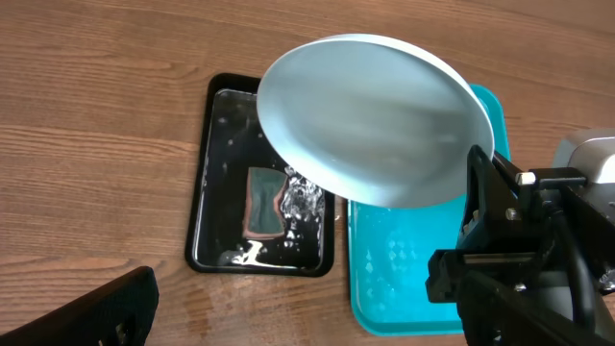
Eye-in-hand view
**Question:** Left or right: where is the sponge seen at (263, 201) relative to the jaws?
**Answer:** left

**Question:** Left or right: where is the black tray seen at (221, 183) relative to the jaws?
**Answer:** left

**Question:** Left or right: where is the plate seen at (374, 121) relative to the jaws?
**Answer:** right

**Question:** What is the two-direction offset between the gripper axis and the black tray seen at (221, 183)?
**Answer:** 4.7 inches left, then 5.0 inches down

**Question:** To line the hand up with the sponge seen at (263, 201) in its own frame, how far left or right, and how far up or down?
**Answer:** 2.5 inches left, then 6.0 inches down

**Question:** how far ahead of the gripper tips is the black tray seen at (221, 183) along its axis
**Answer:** 12.1 inches

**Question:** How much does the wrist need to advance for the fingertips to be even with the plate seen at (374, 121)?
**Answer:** 6.8 inches

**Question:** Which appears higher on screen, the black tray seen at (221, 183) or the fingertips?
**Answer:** the black tray seen at (221, 183)

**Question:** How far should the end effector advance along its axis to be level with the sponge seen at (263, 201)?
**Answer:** 11.8 inches

